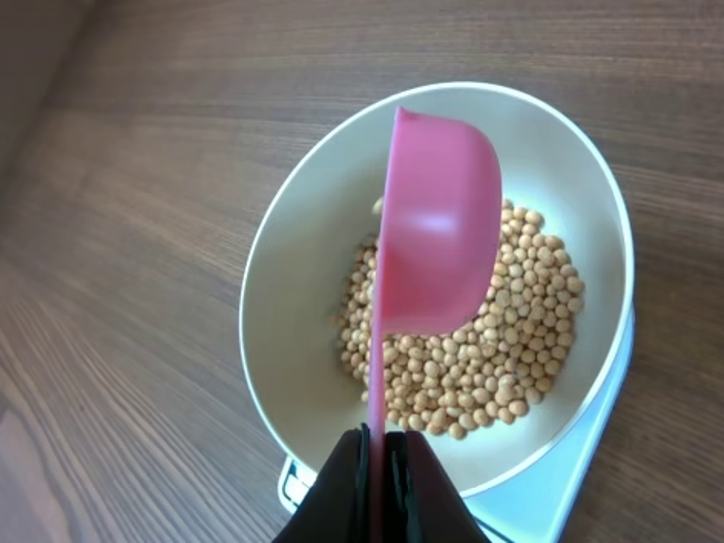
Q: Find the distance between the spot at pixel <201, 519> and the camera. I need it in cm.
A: Roughly 34.6 cm.
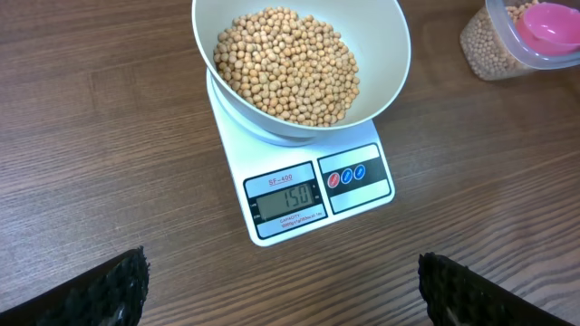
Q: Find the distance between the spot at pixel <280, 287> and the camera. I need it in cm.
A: Roughly 26.4 cm.
